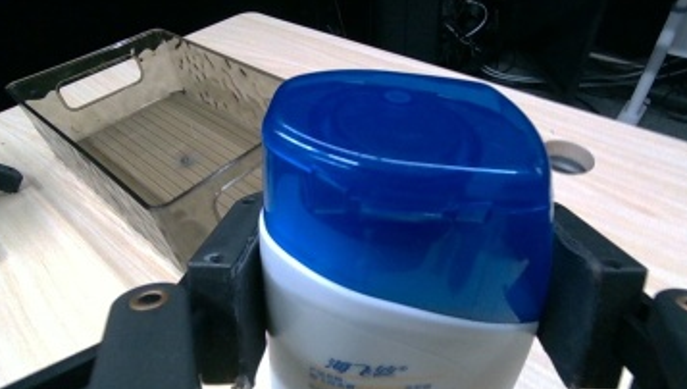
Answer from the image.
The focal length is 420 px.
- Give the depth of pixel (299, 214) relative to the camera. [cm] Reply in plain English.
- Pixel (299, 214) appears at a camera distance of 6.6 cm.
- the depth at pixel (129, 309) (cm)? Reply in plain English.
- Pixel (129, 309) sits 6.4 cm from the camera.
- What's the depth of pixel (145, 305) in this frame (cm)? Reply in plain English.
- From the lens, pixel (145, 305) is about 6.6 cm away.
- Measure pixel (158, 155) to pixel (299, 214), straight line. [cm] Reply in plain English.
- In the real scene, pixel (158, 155) and pixel (299, 214) are separated by 39.1 cm, point to point.
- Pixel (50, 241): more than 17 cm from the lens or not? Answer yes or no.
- Yes.
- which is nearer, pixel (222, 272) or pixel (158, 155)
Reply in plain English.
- In the depth comparison of pixel (222, 272) and pixel (158, 155), the closer one is pixel (222, 272).
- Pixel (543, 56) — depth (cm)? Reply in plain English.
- From the lens, pixel (543, 56) is about 149.9 cm away.
